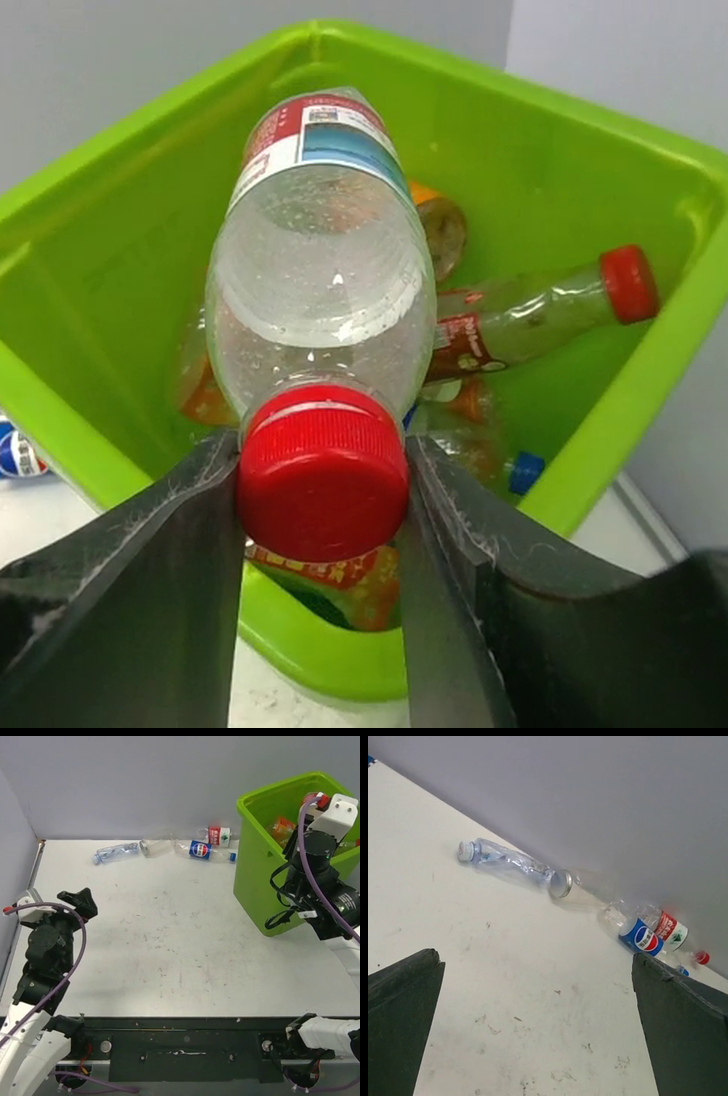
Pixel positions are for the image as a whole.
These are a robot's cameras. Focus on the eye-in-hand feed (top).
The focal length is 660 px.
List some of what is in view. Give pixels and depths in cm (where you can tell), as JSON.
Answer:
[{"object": "lime-green bin", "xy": [59, 304], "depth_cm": 34.7}, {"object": "red-labelled clear bottle", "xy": [320, 273]}]

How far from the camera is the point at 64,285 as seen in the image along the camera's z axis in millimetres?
347

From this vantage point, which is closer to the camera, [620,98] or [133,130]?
[133,130]

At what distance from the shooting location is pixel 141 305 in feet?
1.306

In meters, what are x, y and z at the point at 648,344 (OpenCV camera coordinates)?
(0.105, -0.007, 0.248)

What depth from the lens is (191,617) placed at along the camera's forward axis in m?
0.089

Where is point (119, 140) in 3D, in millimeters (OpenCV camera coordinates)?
(-130, -119, 341)

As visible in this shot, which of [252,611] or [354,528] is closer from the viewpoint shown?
[354,528]

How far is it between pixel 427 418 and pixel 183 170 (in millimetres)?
205

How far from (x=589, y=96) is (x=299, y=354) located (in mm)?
507

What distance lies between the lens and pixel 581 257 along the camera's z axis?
1.247 ft

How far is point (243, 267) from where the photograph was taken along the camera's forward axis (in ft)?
0.531

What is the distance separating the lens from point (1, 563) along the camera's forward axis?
0.591 m

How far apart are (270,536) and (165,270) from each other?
0.313m

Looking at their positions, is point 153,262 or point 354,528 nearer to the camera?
point 354,528

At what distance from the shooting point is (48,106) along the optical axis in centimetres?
49.3

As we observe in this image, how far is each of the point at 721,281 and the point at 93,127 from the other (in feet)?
1.540

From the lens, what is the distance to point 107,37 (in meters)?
0.476
